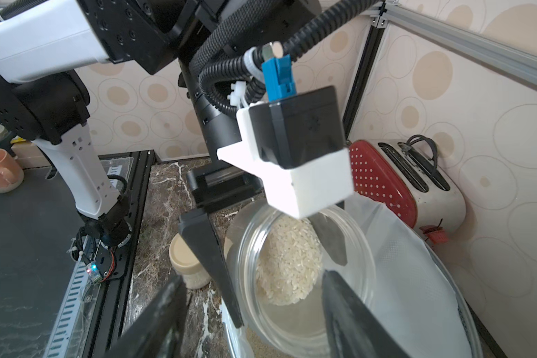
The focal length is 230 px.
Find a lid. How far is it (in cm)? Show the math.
Position in the image: (184, 261)
Endpoints: (171, 242), (193, 273)
Apparent span = sqrt((193 - 171)**2 + (273 - 242)**2) = 38 px
Real span ~ 7.3 cm
Depth = focal length * real span / apparent span = 230 * 7.3 / 38 = 44.2 cm
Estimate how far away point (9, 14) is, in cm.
23.7
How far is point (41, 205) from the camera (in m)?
0.65
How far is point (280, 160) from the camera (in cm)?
8.9
